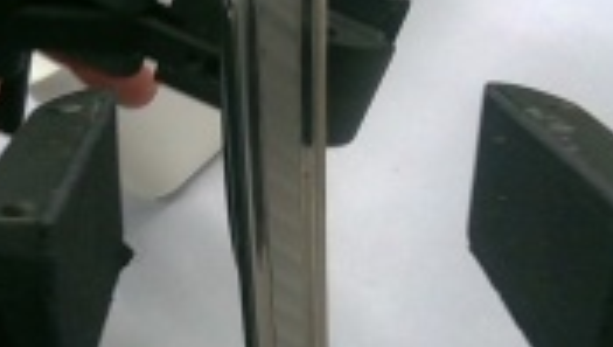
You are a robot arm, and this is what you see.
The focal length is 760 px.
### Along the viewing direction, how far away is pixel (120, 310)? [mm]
330 mm

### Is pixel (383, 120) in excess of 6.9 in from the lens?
yes

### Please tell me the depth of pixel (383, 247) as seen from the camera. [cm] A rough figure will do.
30 cm

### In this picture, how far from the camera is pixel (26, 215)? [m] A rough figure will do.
0.07 m

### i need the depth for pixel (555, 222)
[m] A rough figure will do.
0.09 m

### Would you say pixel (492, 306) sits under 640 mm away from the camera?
yes

